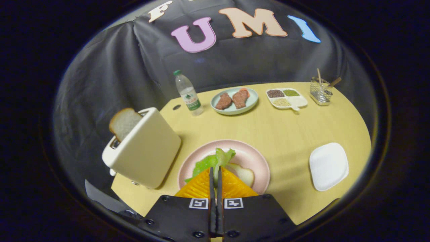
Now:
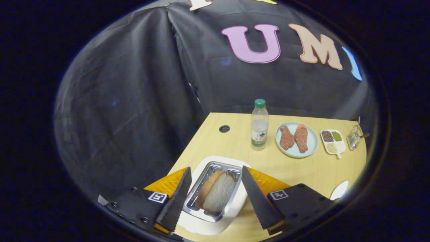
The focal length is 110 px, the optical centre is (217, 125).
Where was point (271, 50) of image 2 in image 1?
[209, 37]
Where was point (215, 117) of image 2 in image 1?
[173, 102]
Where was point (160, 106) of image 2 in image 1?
[130, 99]
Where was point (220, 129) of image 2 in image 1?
[173, 108]
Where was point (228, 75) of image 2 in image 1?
[179, 66]
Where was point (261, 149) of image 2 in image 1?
[199, 114]
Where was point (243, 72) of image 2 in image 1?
[189, 60]
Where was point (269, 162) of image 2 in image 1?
[204, 123]
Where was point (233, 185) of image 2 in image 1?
[138, 118]
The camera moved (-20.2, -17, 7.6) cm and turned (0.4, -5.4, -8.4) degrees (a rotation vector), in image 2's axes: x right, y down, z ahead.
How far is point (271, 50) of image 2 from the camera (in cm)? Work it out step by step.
Same point in image 1: (209, 37)
Lens distortion: too large to triangulate
Estimated depth ~ 38.2 cm
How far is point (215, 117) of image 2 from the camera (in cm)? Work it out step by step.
Same point in image 1: (173, 102)
Lens distortion: too large to triangulate
Estimated depth ~ 68.4 cm
